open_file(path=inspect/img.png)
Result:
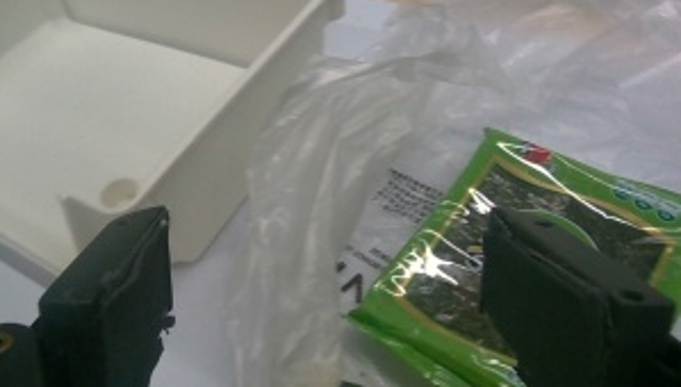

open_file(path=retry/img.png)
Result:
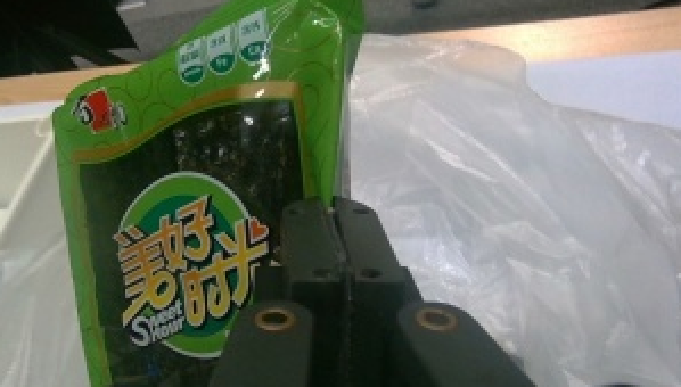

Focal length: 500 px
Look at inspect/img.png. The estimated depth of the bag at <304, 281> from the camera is 16cm.
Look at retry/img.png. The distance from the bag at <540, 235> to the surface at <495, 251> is 3cm.
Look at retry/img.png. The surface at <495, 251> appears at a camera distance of 25cm.
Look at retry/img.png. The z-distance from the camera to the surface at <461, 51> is 23cm.
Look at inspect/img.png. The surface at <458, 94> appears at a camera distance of 29cm.
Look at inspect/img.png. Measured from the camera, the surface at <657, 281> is 22cm away.
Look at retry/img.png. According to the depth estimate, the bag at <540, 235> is 23cm from the camera.
